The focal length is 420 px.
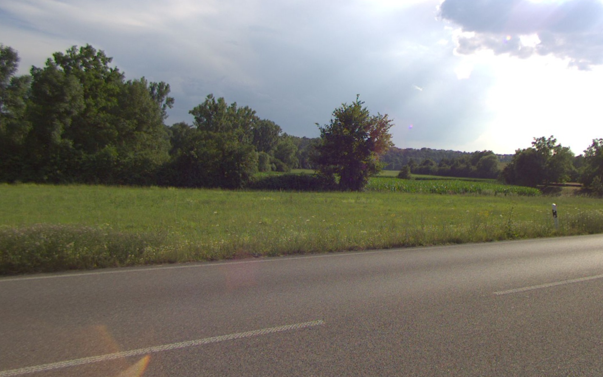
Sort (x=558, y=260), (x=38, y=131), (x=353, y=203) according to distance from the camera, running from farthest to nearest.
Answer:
1. (x=38, y=131)
2. (x=353, y=203)
3. (x=558, y=260)

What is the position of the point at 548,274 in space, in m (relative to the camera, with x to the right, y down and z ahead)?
(4.29, 1.43, 6.91)

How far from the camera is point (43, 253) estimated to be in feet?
23.8

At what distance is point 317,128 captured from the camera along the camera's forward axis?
4363 cm

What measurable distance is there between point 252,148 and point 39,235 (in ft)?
110

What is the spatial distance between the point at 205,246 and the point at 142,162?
104 ft

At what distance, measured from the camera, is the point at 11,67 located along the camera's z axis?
1591 inches

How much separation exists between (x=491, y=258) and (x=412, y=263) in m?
1.99

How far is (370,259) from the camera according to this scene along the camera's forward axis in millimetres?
8049

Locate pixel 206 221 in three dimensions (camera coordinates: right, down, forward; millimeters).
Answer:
(-2733, 910, 12387)

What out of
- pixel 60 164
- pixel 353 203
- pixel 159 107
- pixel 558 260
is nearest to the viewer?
pixel 558 260

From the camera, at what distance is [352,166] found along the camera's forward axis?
4225cm

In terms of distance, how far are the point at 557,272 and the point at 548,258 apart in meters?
1.59

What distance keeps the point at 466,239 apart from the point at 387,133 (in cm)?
2963

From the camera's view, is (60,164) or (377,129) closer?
(60,164)

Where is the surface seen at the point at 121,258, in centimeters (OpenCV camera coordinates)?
(-317, 119, 770)

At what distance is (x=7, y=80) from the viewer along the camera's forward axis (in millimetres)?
40682

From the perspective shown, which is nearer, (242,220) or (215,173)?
(242,220)

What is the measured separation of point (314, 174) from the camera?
41418 mm

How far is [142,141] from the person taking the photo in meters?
45.0

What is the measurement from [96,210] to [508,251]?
11.6 m

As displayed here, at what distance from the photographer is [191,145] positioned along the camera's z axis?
38363 mm

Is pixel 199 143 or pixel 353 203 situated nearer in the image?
pixel 353 203
